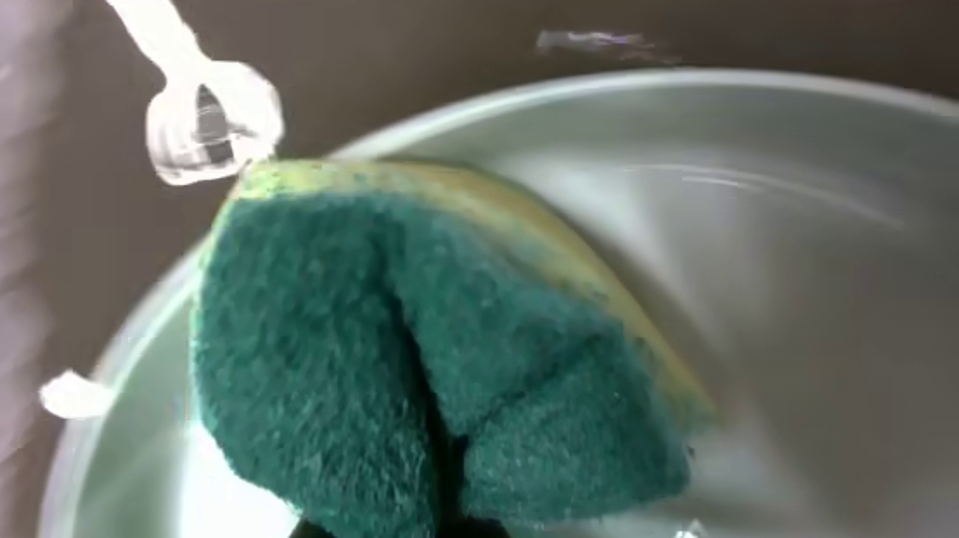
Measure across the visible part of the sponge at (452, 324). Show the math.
Physical span ~ 4.8 cm
Edge pixels: (449, 522), (455, 169)
Span in the image = sqrt((455 - 449)**2 + (522 - 169)**2) = 353 px
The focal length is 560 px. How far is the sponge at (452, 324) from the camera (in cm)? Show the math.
Distance = focal length * physical span / span in the image = 560 * 4.8 / 353 = 7.6 cm
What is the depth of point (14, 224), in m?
0.096
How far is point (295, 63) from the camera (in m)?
0.085
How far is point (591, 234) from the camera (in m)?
0.085
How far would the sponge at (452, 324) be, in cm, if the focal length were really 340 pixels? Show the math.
Distance = focal length * physical span / span in the image = 340 * 4.8 / 353 = 4.6 cm
